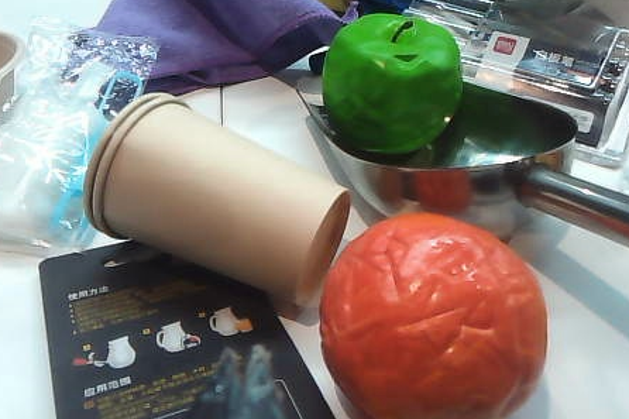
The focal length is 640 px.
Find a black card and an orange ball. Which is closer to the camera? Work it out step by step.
Black card: pixel (171, 354), depth ≈ 25.4 cm
Orange ball: pixel (433, 325), depth ≈ 19.5 cm
Depths: 19.5 < 25.4
Answer: orange ball
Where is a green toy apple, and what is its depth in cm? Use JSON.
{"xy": [394, 83], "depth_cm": 33.3}
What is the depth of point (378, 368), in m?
0.198
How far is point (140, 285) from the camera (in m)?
0.287
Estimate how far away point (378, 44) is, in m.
0.346
